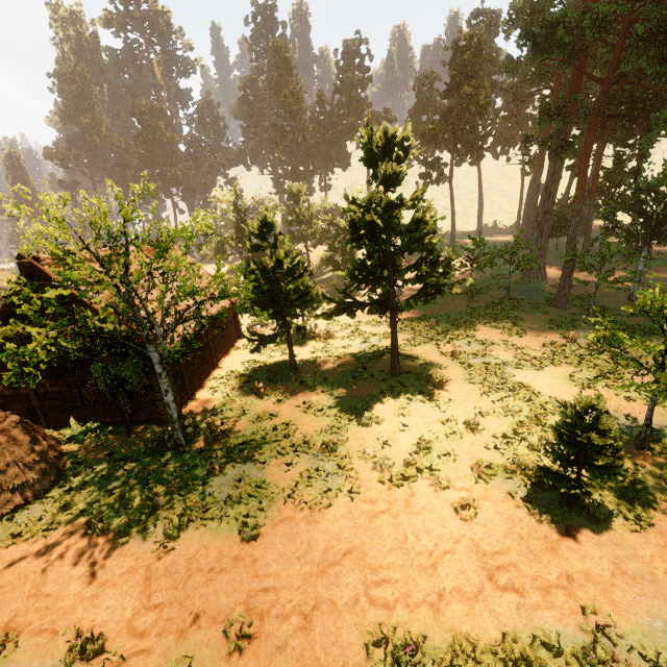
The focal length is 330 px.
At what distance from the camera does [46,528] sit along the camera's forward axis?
35.1 ft

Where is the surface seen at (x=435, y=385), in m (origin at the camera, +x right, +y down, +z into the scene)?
(4.91, 2.49, 16.11)

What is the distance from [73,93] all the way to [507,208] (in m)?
84.2

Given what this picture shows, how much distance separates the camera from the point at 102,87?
250 ft

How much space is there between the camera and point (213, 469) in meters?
12.7

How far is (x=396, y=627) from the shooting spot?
7449 mm

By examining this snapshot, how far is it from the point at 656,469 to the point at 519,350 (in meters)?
8.96

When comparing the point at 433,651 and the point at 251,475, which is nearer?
the point at 433,651

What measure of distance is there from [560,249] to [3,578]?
5176cm

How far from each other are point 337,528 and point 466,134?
48.1m

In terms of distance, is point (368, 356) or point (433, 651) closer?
point (433, 651)

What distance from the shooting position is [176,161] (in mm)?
63469

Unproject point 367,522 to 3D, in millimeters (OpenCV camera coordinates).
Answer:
(1019, 5690, 10031)

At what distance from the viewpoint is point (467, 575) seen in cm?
825

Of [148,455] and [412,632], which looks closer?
[412,632]

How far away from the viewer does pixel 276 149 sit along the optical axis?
6059 cm

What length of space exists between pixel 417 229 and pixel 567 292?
17.2 metres

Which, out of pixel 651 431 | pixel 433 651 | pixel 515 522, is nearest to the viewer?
pixel 433 651

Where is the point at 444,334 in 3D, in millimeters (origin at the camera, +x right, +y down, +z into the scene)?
(7826, 37, 23516)

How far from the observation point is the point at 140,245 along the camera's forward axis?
1164 centimetres

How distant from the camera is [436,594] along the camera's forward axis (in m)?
7.99

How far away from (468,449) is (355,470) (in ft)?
13.7

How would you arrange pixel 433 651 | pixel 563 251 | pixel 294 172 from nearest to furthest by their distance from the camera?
pixel 433 651
pixel 563 251
pixel 294 172
